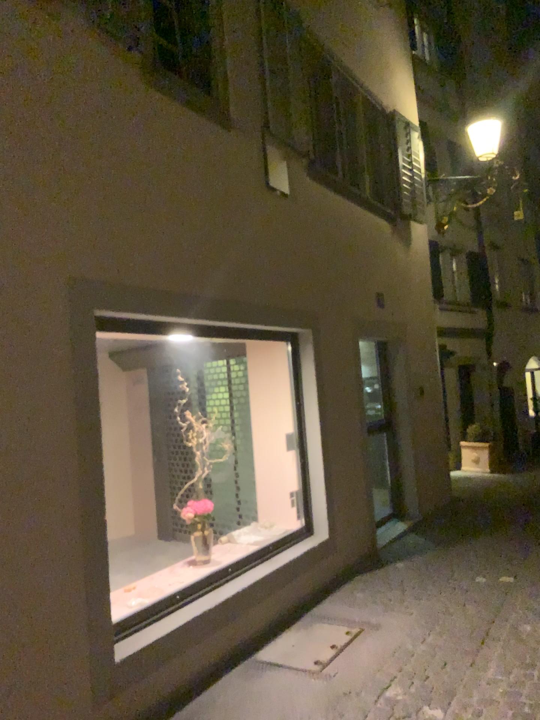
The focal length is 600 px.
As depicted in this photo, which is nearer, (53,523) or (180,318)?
(53,523)

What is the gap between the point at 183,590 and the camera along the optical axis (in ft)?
11.8

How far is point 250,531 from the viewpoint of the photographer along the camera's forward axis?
4.77m

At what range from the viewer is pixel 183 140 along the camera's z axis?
3764 mm

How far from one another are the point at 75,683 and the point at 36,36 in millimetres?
2941

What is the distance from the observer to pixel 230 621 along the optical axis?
3719 millimetres

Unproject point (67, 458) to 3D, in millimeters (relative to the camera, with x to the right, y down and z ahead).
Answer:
(-916, 483, 2750)

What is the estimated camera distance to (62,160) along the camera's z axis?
9.45 feet

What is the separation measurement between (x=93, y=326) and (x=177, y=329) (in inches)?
29.0

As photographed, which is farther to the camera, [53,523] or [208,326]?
[208,326]

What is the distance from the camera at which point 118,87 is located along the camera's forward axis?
3.28 meters

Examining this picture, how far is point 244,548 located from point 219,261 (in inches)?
78.8

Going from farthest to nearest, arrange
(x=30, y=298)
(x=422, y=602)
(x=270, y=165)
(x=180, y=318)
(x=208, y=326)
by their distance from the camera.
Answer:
(x=270, y=165) > (x=422, y=602) > (x=208, y=326) > (x=180, y=318) > (x=30, y=298)

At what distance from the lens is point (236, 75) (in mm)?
4410

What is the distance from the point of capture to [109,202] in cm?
314

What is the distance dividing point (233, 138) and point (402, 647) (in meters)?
3.53

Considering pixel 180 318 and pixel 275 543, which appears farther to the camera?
pixel 275 543

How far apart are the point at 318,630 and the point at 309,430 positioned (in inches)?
61.6

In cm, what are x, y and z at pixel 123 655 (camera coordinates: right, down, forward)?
(-72, 150, 298)

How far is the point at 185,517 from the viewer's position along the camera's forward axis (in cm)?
419

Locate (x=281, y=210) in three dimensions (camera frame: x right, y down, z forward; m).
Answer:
(0.10, -1.13, 4.85)

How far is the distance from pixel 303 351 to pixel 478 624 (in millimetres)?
2298

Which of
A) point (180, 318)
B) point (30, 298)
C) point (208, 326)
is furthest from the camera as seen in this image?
point (208, 326)
